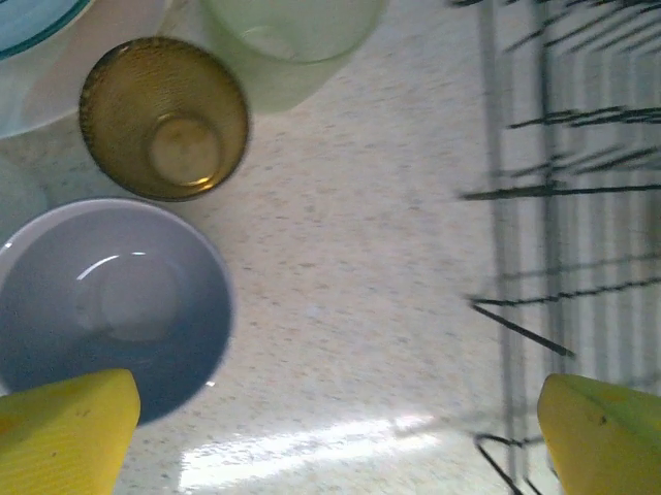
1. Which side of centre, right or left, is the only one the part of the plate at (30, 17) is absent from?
Right.
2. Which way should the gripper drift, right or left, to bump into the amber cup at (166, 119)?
Left.
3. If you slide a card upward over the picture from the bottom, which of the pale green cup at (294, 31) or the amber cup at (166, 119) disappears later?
The pale green cup.
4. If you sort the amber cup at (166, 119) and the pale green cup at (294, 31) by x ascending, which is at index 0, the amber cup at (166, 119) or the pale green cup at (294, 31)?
The amber cup.
